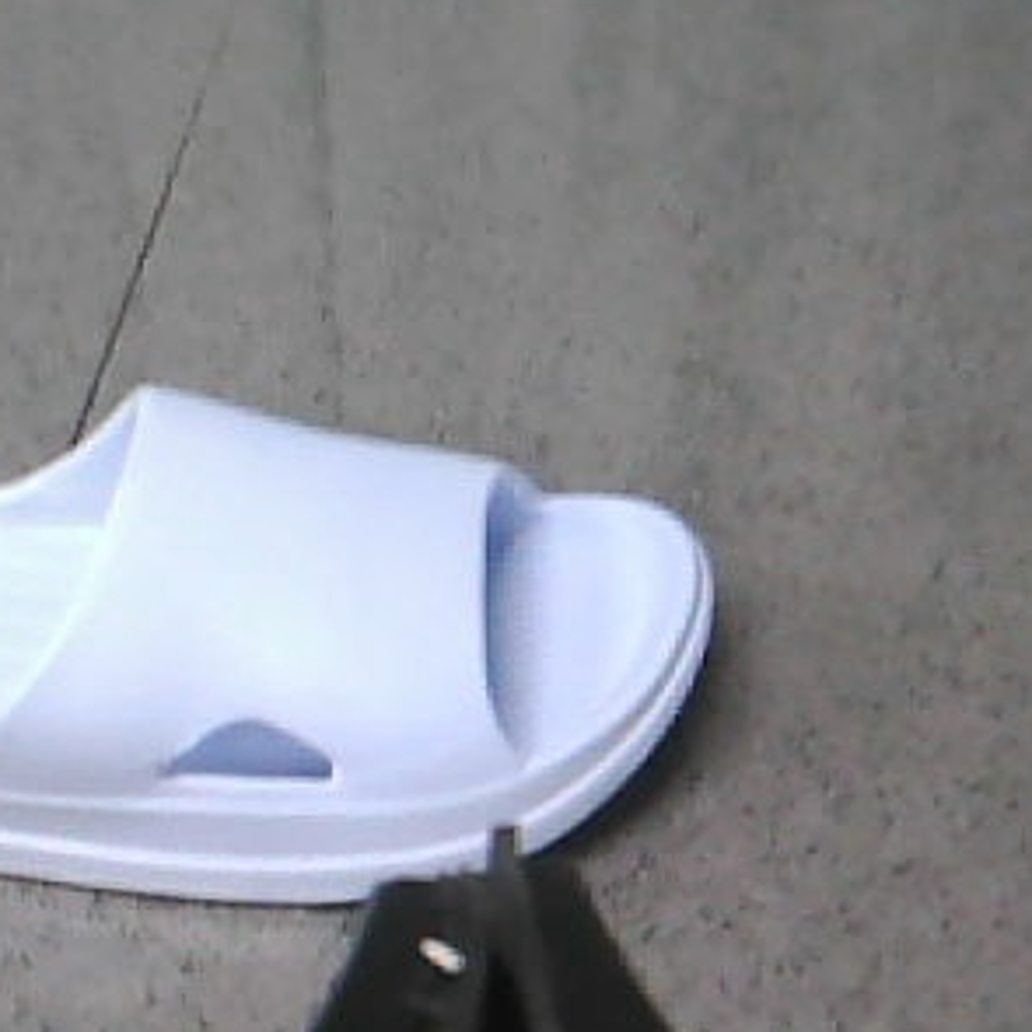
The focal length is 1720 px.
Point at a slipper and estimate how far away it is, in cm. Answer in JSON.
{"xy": [236, 652], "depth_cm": 31.3}
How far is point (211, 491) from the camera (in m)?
0.330
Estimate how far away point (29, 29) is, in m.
0.647
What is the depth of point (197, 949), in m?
0.316
